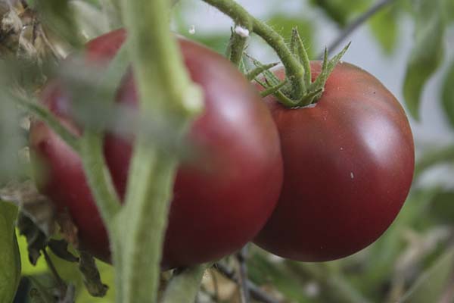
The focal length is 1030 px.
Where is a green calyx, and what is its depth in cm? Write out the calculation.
Location: (286, 85)
Opposite edges: (262, 85), (347, 48)
Apparent size = √((347 − 262)² + (85 − 48)²) = 93 px
Physical size ≈ 3.5 cm
Distance from the camera = focal length × physical size ÷ apparent size = 1030 × 3.5 ÷ 93 = 38.8 cm
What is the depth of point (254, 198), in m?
0.31
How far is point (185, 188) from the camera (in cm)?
30.7
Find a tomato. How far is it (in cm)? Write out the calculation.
Location: (199, 184)
Opposite edges: (33, 148), (281, 173)
Apparent size = √((281 − 33)² + (173 − 148)²) = 249 px
Physical size ≈ 7.5 cm
Distance from the camera = focal length × physical size ÷ apparent size = 1030 × 7.5 ÷ 249 = 31.0 cm
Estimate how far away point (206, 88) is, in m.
0.30
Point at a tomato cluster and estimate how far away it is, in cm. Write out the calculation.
Location: (251, 166)
Opposite edges: (33, 151), (412, 169)
Apparent size = √((412 − 33)² + (169 − 151)²) = 379 px
Physical size ≈ 12.0 cm
Distance from the camera = focal length × physical size ÷ apparent size = 1030 × 12.0 ÷ 379 = 32.6 cm
